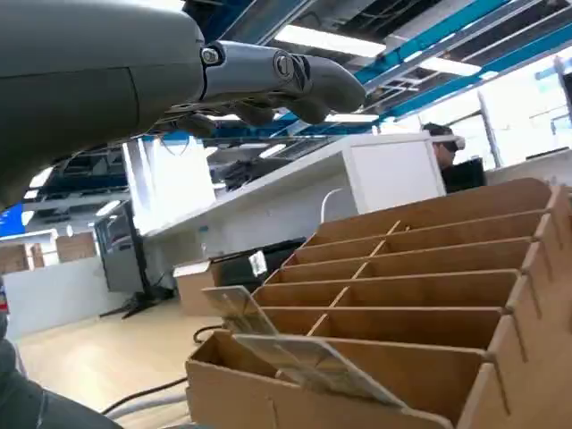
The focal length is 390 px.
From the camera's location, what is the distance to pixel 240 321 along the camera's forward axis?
25.0 cm

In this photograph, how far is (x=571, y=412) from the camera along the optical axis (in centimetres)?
16.8

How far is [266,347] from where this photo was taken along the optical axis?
14.9cm

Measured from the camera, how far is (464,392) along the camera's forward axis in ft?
0.485

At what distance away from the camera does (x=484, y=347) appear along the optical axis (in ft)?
0.530
